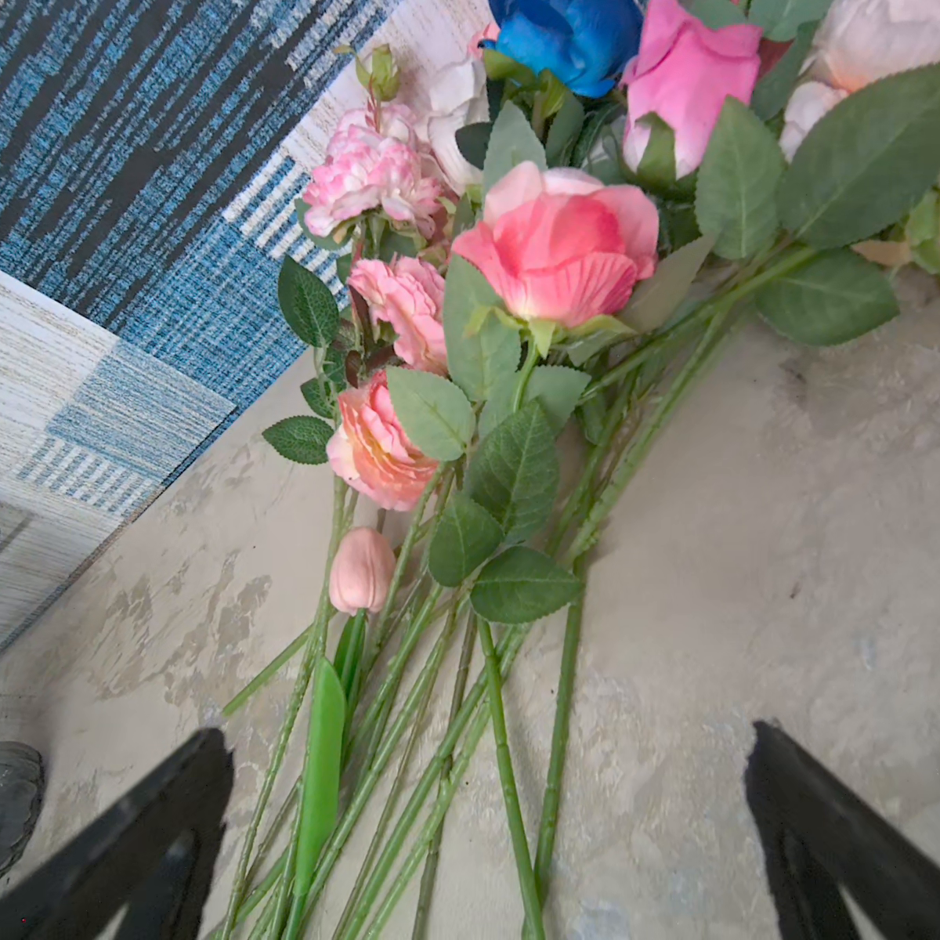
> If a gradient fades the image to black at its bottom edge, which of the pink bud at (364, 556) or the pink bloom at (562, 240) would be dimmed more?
The pink bud
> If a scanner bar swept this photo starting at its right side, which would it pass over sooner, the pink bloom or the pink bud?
The pink bloom
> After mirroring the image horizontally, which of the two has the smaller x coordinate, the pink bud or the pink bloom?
The pink bloom
